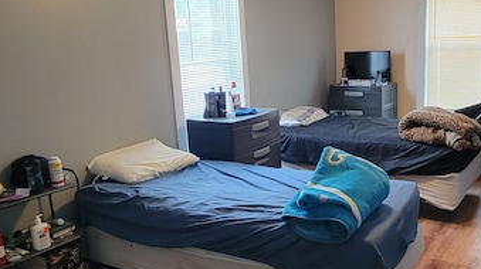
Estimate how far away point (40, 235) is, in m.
2.779
